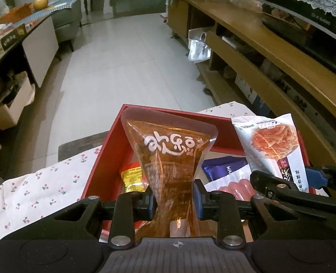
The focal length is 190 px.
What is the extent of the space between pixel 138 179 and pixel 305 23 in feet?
2.720

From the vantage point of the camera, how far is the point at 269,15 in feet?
2.242

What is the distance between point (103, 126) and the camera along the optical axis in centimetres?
75.9

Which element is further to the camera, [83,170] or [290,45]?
[290,45]

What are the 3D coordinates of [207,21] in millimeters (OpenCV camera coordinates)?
(218, -663, 935)

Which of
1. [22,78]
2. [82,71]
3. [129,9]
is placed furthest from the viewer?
[129,9]

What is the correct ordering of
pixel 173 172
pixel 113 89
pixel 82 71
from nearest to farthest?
pixel 173 172
pixel 113 89
pixel 82 71

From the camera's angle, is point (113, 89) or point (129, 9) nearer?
point (113, 89)

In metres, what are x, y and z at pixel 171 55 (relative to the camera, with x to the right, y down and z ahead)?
(0.021, -0.539, 1.178)

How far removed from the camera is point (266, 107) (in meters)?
0.533

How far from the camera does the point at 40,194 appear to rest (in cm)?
25.1

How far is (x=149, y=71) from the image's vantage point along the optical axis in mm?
1032

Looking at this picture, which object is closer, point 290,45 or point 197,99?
point 290,45

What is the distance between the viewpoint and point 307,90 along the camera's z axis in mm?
279

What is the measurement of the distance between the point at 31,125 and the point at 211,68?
0.888 metres

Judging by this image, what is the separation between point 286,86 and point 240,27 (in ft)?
0.720

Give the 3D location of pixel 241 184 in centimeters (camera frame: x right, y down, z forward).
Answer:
(10.2, 6.6, 24.5)

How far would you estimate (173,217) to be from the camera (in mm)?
118

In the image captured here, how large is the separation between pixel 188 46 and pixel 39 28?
0.862 meters

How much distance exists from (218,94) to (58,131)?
686 millimetres

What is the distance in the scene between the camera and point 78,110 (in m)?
0.825

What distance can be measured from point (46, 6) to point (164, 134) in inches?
70.68

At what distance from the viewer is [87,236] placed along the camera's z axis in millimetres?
60
